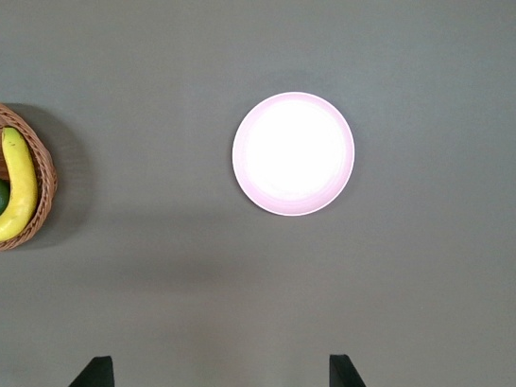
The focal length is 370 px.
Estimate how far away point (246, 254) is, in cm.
65.4
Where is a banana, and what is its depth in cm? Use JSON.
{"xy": [9, 224], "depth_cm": 56.7}
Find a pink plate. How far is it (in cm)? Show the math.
Location: (293, 144)
Endpoints: (293, 92), (293, 215)
Size in the image = 215 − 92 = 123 px
Actual size ≈ 19.7 cm
Distance from the camera = focal length × actual size ÷ size in the image = 370 × 19.7 ÷ 123 = 59.3 cm
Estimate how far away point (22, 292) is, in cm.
68.3
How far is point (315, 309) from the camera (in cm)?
67.3
